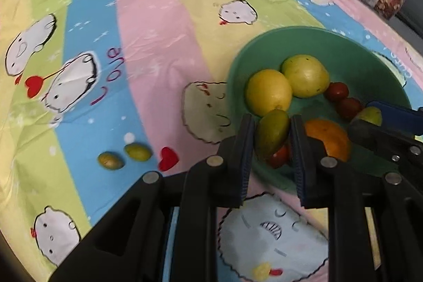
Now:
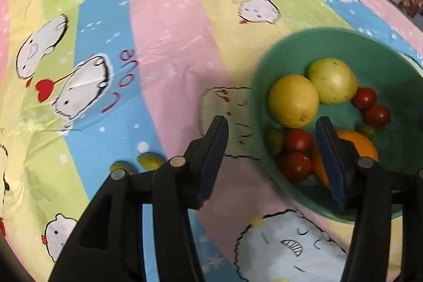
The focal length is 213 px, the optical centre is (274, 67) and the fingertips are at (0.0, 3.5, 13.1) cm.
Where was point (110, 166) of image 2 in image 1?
[99, 157]
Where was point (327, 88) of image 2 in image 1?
[300, 82]
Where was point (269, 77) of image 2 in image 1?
[246, 73]
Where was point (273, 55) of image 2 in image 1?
[250, 53]
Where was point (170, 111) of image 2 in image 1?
[154, 103]
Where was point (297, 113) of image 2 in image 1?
[271, 104]
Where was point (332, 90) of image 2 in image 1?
[305, 83]
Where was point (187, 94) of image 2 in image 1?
[170, 88]
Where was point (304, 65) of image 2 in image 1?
[280, 61]
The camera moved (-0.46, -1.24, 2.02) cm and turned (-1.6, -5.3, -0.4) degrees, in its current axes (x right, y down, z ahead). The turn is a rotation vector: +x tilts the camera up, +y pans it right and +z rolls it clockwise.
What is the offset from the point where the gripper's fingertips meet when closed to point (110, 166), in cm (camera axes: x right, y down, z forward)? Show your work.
Same point in image 1: (99, 157)
Lens distortion: too large to triangulate
Depth ~ 15.6 cm
Right of the camera ~ -17.3 cm
Down from the camera ~ 10.4 cm
Offset = (right, down, depth) - fingertips = (-17.3, 10.4, 15.6) - (0.0, 3.5, 13.1) = (-17.3, 6.9, 2.5) cm
Would closing now pinch that exact spot? no
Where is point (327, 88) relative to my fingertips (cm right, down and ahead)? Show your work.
Same point in image 1: (300, 82)
Lens distortion: small
With the camera's turn undone = (300, 82) rotated by (1.6, 5.3, 0.4) degrees = (320, 76)
Shift in y = 76 - 88 = -12 px
Pixels from centre = 76 - 67 = 9 px
Depth = (focal length * move down - pixels from centre * move ahead) / shift = (213 * (-1.24) - 9 * 2.02) / (-12) = (-264.12 - 18.18) / (-12) = -282.3 / (-12) = 23.5 cm
Right of the camera = (x - centre x) * depth / focal length = (327 - 274) * 23.5 / 213 = 5.8 cm
Down from the camera = (y - centre y) * depth / focal length = (88 - 67) * 23.5 / 213 = 2.3 cm
Offset = (right, down, depth) - fingertips = (5.8, 2.3, 23.5) - (0.0, 3.5, 13.1) = (5.8, -1.2, 10.4) cm
Would closing now pinch that exact spot? no
